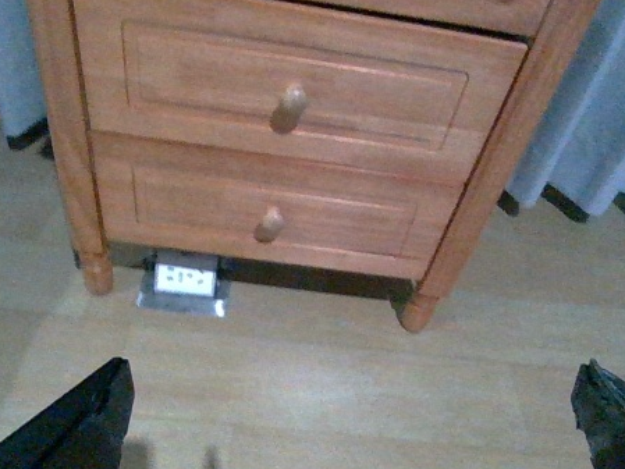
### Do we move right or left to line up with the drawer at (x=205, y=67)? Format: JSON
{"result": "left"}

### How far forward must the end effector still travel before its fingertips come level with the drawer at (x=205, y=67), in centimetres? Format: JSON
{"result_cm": 39.8}

